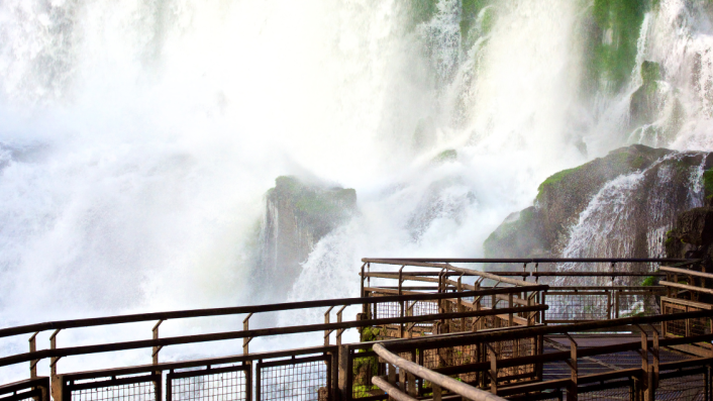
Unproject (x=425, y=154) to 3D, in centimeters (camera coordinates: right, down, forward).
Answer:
(509, -342, 4889)

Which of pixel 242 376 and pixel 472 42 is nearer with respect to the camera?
pixel 242 376

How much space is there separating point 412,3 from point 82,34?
29.0m

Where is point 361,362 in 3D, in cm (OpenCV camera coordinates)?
(8, 253, 1065)

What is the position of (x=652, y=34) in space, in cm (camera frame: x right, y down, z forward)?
(1564, -873, 3448)

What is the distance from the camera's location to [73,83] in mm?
58778

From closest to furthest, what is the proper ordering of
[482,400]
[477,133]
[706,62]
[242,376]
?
[482,400]
[242,376]
[706,62]
[477,133]

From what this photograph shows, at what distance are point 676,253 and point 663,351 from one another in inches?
323

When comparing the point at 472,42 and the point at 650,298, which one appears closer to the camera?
the point at 650,298

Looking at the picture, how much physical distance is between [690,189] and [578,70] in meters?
21.9

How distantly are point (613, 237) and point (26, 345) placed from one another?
2411 centimetres

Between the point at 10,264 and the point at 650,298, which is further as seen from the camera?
the point at 10,264

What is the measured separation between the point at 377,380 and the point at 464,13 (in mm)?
50709

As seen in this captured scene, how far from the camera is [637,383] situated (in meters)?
6.05

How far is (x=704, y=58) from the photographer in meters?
30.9

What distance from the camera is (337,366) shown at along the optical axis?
22.1ft

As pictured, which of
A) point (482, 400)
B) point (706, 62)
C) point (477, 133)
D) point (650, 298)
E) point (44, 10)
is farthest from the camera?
point (44, 10)

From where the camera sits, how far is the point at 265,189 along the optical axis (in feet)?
137

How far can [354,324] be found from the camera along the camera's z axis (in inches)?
267

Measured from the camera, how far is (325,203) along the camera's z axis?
3307 centimetres

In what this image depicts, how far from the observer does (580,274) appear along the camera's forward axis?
40.7 feet

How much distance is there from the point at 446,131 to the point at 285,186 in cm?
1923

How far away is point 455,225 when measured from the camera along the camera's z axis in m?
33.3
